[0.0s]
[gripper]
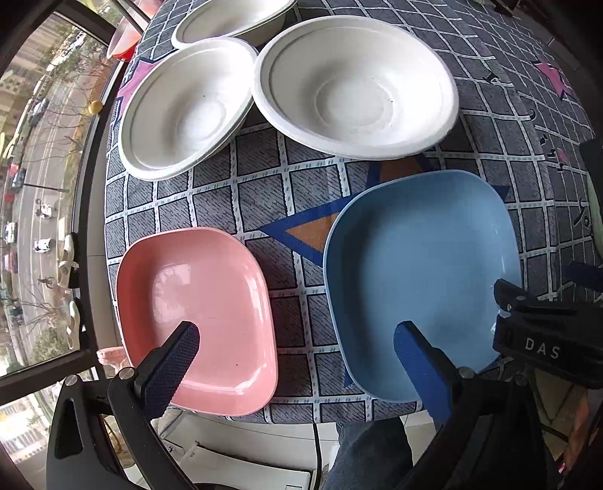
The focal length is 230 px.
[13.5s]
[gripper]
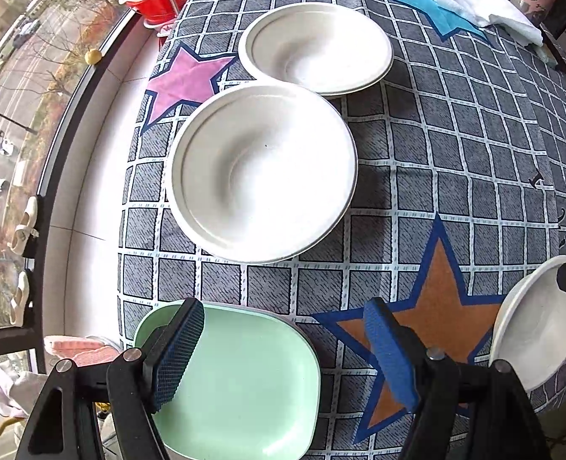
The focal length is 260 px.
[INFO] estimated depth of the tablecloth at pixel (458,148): 22.6 centimetres
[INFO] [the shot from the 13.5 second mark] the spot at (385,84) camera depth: 24.6 centimetres
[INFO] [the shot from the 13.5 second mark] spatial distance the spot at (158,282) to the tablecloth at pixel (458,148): 35.6 centimetres
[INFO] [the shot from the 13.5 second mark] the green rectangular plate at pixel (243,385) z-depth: 22.0 centimetres
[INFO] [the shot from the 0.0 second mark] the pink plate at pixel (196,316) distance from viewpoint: 18.8 centimetres
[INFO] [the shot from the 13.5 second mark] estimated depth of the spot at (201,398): 22.2 centimetres
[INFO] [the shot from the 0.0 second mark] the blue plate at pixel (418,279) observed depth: 15.7 centimetres
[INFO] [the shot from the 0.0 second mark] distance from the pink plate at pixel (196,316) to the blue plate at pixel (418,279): 19.0 centimetres
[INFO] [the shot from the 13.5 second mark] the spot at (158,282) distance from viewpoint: 24.9 centimetres
